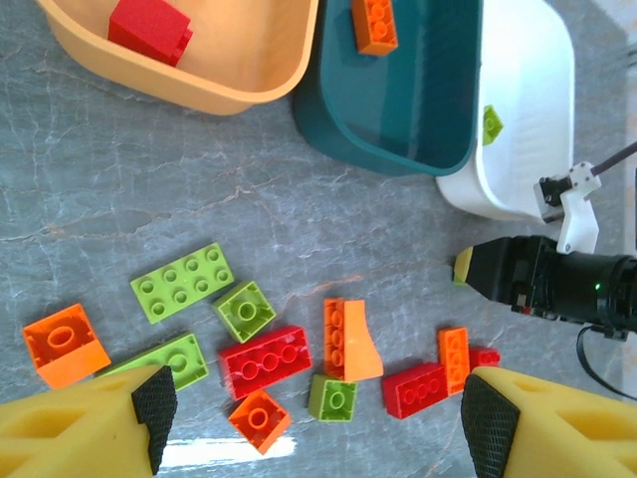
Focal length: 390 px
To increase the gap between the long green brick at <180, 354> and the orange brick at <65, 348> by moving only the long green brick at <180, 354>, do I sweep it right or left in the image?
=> right
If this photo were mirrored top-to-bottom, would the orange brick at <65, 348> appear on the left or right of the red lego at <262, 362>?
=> left
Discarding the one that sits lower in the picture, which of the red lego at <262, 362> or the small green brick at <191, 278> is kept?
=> the small green brick
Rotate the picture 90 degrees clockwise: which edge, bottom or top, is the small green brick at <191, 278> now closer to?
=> top
